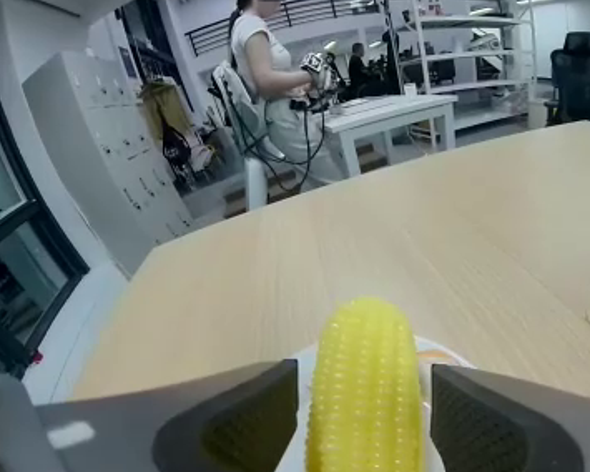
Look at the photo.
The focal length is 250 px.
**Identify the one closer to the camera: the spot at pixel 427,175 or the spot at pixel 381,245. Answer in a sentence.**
In the comparison between the spot at pixel 427,175 and the spot at pixel 381,245, the closer to the camera is the spot at pixel 381,245.

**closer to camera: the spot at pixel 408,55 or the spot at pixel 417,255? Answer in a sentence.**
In the depth comparison of the spot at pixel 408,55 and the spot at pixel 417,255, the closer one is the spot at pixel 417,255.

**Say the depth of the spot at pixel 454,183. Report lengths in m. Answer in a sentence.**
The spot at pixel 454,183 lies at roughly 0.280m from the camera.

